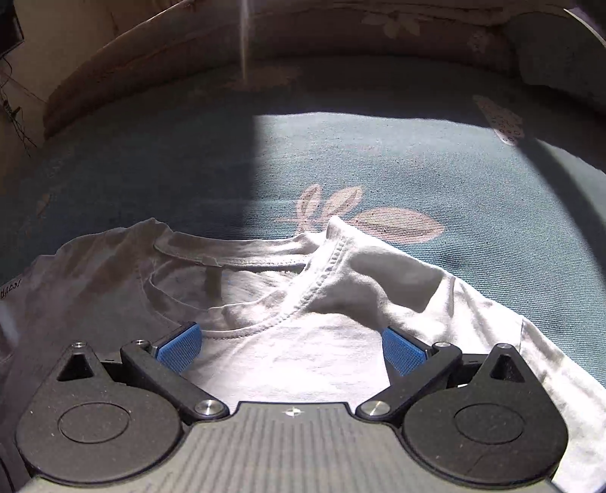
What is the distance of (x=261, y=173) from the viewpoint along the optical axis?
28.8cm

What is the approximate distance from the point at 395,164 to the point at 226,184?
7.39 inches

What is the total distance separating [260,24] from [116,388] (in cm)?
63.8

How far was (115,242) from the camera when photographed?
0.22m

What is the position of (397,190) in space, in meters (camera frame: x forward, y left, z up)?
(0.262, -0.105, 0.070)

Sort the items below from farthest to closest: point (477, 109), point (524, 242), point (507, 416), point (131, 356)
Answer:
point (477, 109), point (524, 242), point (131, 356), point (507, 416)

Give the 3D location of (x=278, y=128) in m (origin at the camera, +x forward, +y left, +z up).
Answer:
(0.357, 0.020, 0.180)

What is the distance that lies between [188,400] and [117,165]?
384mm

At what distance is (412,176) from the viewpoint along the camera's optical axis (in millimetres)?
278

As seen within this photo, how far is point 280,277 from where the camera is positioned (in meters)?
0.20

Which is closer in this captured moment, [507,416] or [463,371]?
[507,416]

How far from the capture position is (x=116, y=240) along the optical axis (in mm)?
223

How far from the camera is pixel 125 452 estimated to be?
1.51 inches

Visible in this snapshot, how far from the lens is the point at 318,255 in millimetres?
203

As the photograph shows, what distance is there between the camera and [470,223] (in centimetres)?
23.1

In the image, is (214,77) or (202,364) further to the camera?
(214,77)

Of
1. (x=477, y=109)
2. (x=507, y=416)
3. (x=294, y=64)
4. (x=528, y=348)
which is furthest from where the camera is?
(x=294, y=64)

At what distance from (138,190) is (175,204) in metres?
0.07

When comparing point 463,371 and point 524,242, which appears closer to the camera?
point 463,371

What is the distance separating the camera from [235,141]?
341mm

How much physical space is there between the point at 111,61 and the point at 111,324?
2.412ft

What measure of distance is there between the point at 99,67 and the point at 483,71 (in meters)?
0.94

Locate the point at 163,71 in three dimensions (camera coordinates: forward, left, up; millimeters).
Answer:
(505, 303, 444)
